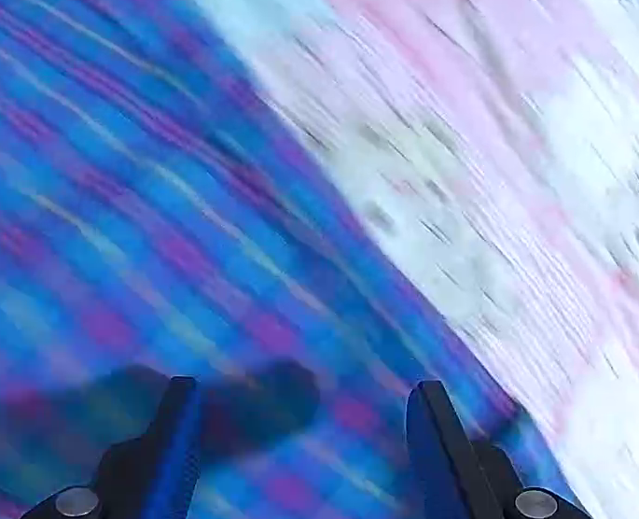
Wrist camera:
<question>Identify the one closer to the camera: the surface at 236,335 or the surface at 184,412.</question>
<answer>the surface at 184,412</answer>
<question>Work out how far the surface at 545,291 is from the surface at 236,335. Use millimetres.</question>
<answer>162 millimeters</answer>
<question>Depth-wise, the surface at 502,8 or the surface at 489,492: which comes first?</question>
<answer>the surface at 489,492</answer>
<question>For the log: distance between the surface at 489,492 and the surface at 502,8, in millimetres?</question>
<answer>333 millimeters</answer>
